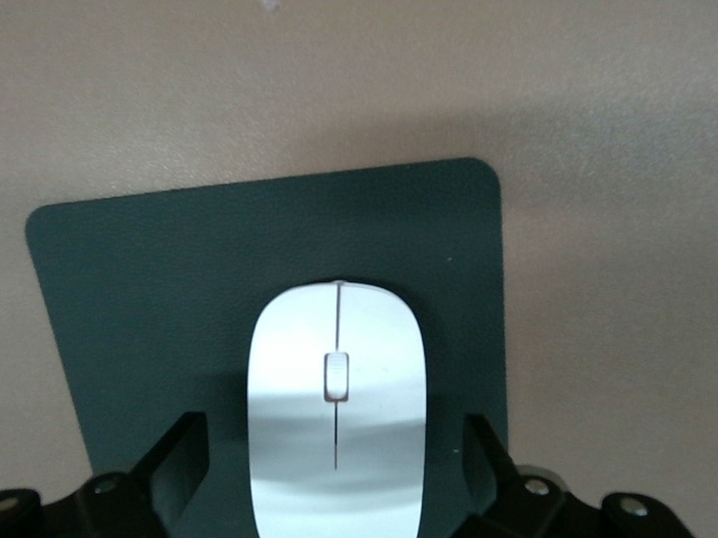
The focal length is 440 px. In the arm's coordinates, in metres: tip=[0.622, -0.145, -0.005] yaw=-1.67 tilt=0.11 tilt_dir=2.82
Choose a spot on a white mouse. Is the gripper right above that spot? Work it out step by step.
White mouse: pixel (338, 416)
Where the gripper would land: (335, 438)
Gap right in the image: about 0.004 m
Gap up in the image: about 0.022 m
Image right, in the arm's axes = (cos(yaw), sin(yaw)) = (cos(-1.67), sin(-1.67)) = (-0.099, -0.995)
Image up, in the arm's axes = (-sin(yaw), cos(yaw)) = (0.995, -0.099)
Move = gap right * image right + gap up * image up = 0.004 * (-0.099, -0.995) + 0.022 * (0.995, -0.099) = (0.021, -0.006) m
New position = tip + move = (0.622, -0.145) + (0.021, -0.006) = (0.643, -0.151) m
Distance to move = sqrt(0.021^2 + (-0.006)^2) = 0.022 m
Lined up (within 0.02 m)? 0.022 >= 0.02, so no
